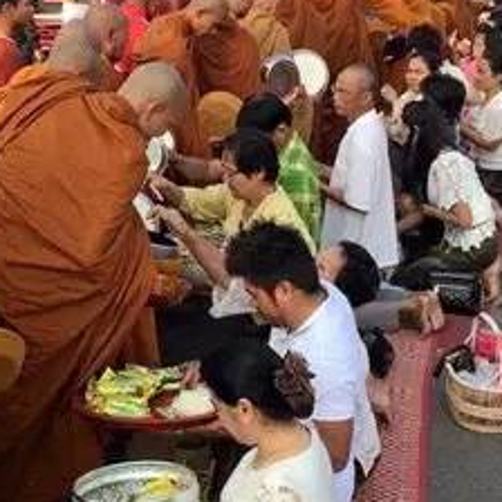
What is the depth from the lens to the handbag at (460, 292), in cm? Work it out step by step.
Opposite edges: (430, 288), (484, 288)
Actual size across the view ≈ 30.3 cm
Size in pixels = 484 − 430 = 54 px
Focal length ≈ 1130 px
Depth = focal length × actual size ÷ size in pixels = 1130 × 30.3 ÷ 54 = 634.1 cm
